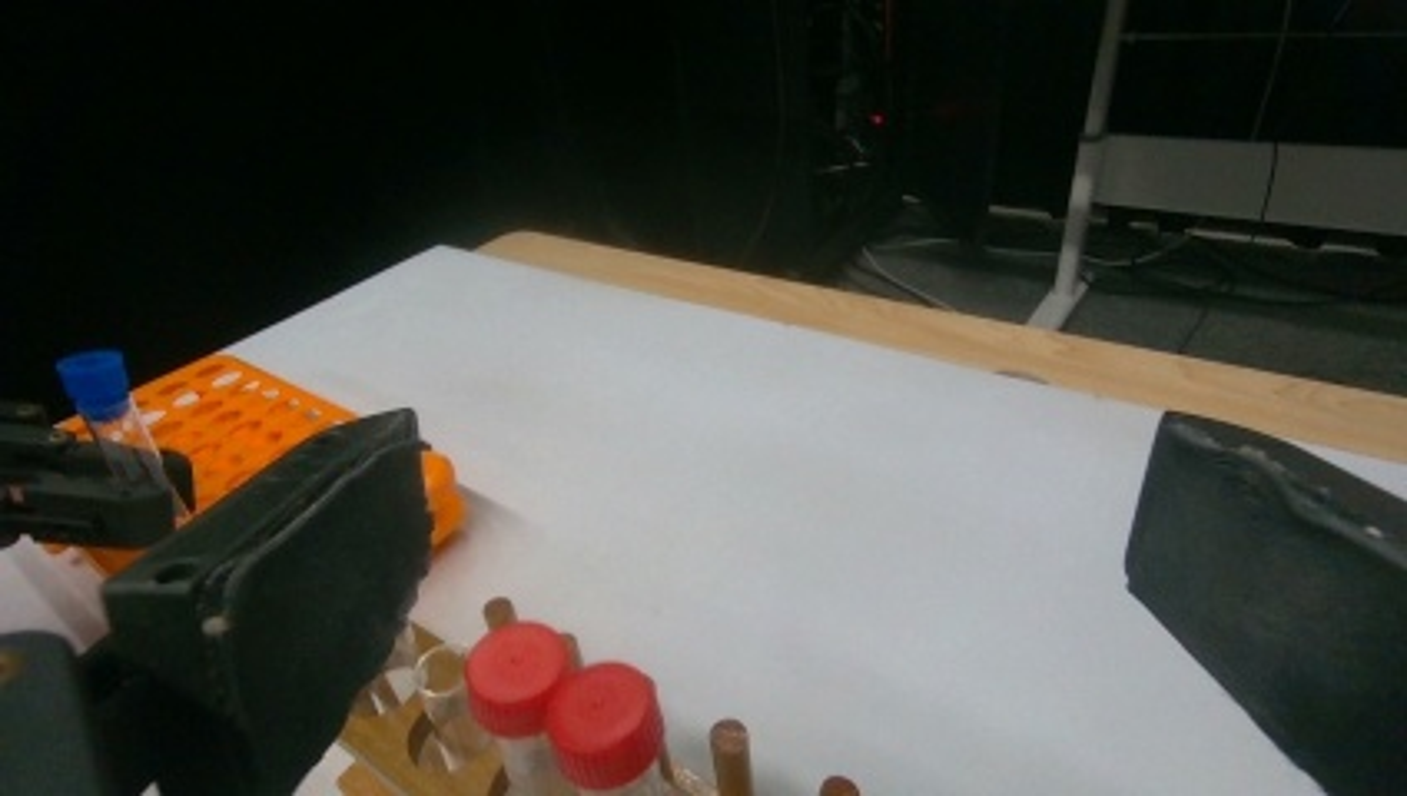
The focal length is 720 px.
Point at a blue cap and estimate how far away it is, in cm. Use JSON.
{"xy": [91, 373], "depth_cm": 22.6}
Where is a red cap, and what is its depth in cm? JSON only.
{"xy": [602, 711], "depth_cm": 13.1}
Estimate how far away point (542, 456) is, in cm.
41.4
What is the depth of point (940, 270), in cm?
190.5
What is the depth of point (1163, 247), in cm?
183.3
